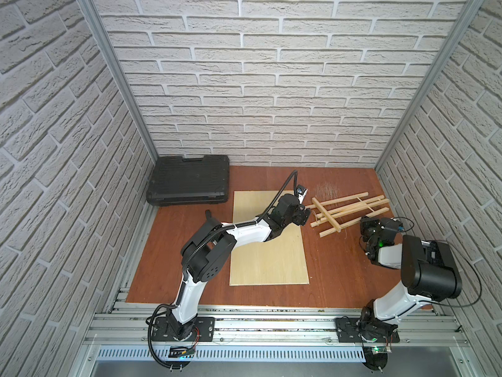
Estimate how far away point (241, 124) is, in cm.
107.1
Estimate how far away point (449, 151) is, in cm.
79.6
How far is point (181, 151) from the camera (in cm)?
118.8
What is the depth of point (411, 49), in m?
0.817
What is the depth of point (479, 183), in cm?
68.6
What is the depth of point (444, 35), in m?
0.783
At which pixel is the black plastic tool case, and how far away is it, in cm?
(176, 181), 107.3 cm
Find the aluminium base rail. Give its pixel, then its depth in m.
(272, 322), 0.786 m
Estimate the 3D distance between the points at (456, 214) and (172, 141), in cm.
120.8
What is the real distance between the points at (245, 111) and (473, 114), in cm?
80.0
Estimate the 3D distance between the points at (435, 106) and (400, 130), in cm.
18.6
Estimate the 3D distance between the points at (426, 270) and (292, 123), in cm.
78.2
